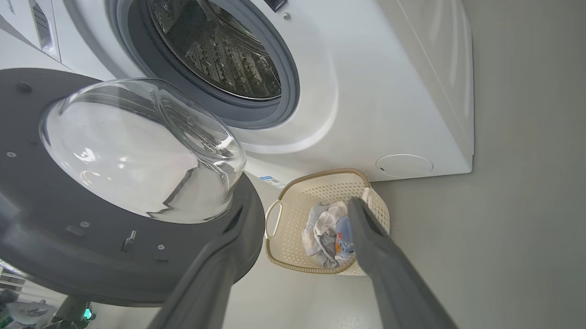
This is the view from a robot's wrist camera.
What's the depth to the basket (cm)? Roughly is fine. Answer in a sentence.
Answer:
The basket lies at roughly 59 centimeters from the camera.
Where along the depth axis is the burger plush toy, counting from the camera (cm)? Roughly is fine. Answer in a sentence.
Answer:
I'd need a view that shows the burger plush toy, and this one doesn't.
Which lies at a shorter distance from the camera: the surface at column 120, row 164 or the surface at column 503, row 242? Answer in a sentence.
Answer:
Out of the surface at column 120, row 164 and the surface at column 503, row 242, closest to the camera is the surface at column 120, row 164.
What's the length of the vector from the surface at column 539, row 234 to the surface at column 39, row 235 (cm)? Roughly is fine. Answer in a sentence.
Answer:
distance from the surface at column 539, row 234 to the surface at column 39, row 235 is roughly 59 centimeters
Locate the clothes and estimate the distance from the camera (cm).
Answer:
column 323, row 231, 50 centimeters
